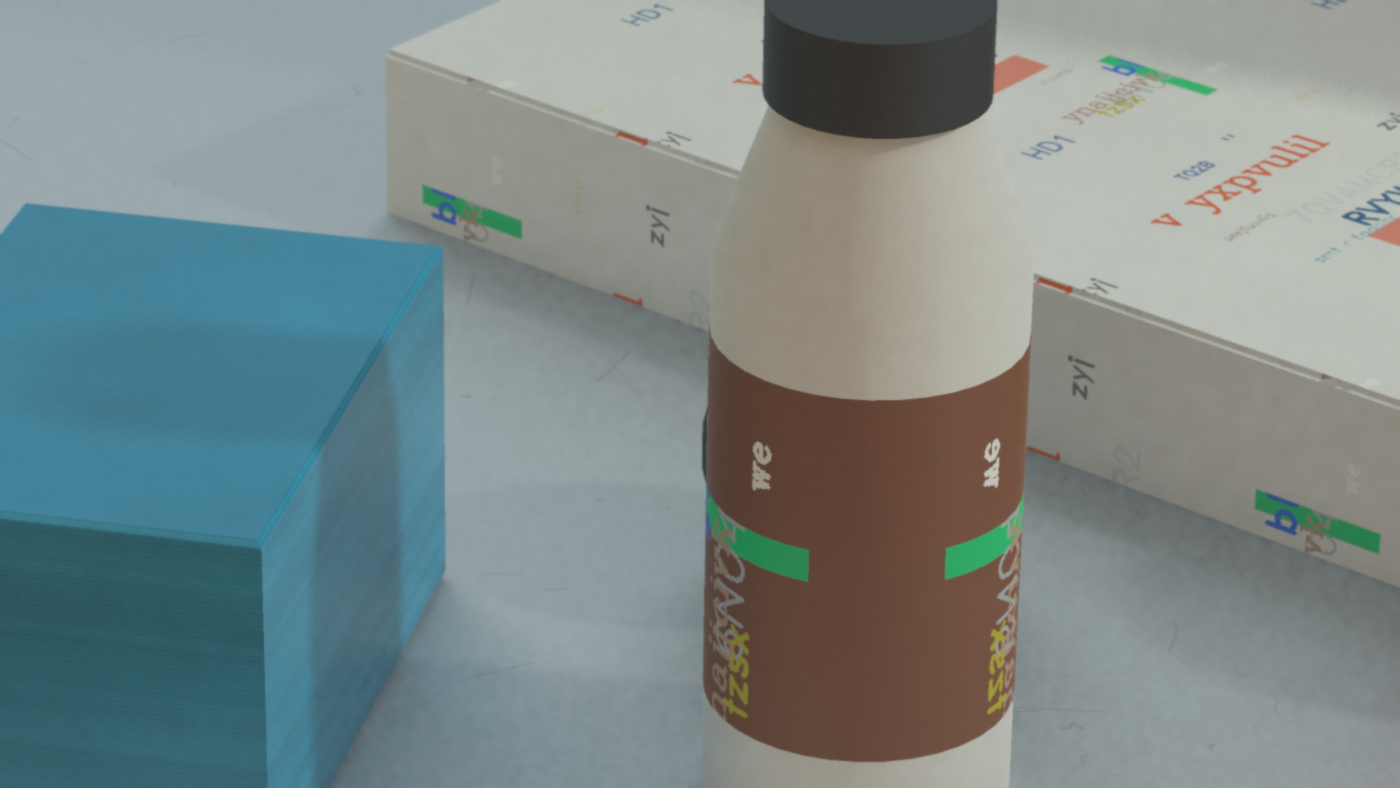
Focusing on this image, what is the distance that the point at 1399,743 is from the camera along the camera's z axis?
2.423 feet

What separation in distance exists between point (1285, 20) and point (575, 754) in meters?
0.232

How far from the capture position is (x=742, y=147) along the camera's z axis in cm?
84.6

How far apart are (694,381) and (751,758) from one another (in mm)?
138

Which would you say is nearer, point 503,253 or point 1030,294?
point 1030,294

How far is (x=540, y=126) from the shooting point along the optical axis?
0.862 m

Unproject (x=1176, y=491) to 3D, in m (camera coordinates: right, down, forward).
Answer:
(0.073, 0.015, 0.801)

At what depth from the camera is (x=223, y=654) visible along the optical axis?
0.681 m

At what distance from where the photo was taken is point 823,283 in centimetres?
67.4

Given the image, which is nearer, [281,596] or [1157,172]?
[281,596]

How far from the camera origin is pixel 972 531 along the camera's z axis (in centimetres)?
69.2

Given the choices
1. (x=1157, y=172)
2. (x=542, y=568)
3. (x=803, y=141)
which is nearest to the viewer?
(x=803, y=141)

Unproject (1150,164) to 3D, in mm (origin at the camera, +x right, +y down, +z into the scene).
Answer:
(72, -37, 843)

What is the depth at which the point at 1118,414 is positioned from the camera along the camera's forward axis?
0.803 m

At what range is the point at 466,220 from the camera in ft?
2.891

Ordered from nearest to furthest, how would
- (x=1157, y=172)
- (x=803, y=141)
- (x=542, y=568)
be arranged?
(x=803, y=141) → (x=542, y=568) → (x=1157, y=172)

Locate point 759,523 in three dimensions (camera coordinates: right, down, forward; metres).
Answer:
(0.008, 0.017, 0.692)

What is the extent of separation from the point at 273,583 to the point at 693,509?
0.130 metres

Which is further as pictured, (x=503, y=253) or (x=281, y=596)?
(x=503, y=253)

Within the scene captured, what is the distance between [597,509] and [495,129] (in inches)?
3.78

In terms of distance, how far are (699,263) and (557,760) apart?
140 millimetres

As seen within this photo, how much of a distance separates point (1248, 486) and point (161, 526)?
191mm

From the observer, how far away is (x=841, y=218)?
672mm
